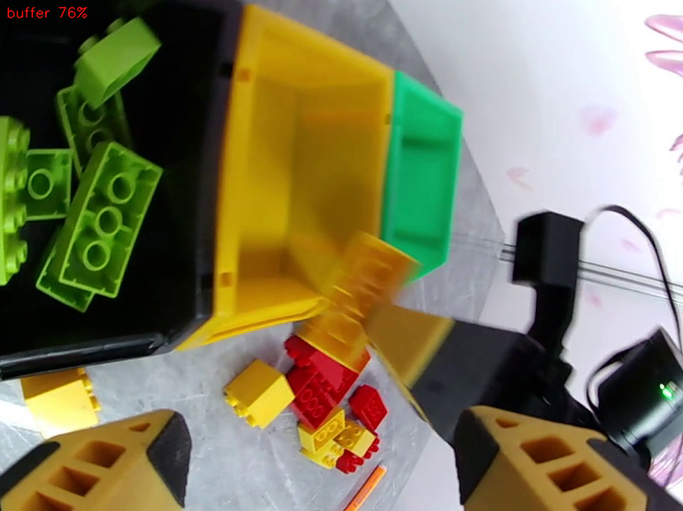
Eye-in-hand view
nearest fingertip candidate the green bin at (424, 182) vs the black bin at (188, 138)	the black bin
